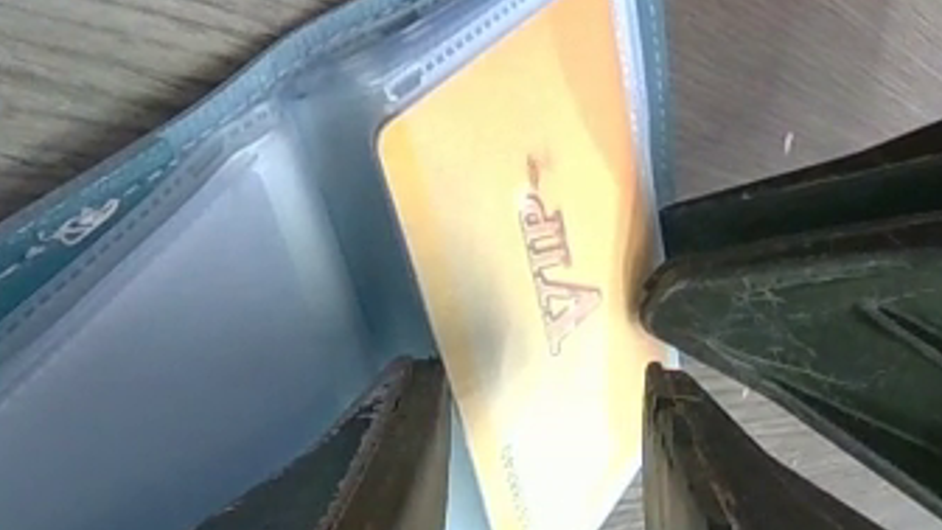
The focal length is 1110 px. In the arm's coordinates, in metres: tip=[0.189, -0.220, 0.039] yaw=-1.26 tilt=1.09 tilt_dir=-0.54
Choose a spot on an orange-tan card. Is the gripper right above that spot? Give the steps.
Orange-tan card: pixel (511, 164)
Where the gripper would land: (475, 378)
Offset right in the picture ≈ 0.008 m
Offset up in the picture ≈ 0.030 m
Picture right, in the arm's axes = (cos(yaw), sin(yaw)) = (cos(-1.26), sin(-1.26)) = (0.306, -0.952)
Picture up, in the arm's axes = (-sin(yaw), cos(yaw)) = (0.952, 0.306)
Move = offset right · picture right + offset up · picture up = 0.008 · (0.306, -0.952) + 0.030 · (0.952, 0.306) = (0.031, 0.002) m
New position = tip + move = (0.189, -0.220) + (0.031, 0.002) = (0.220, -0.218) m
Distance to move = √(0.031² + 0.002²) = 0.031 m
Lined up (within 0.02 m)? 0.031 ≥ 0.02, so no
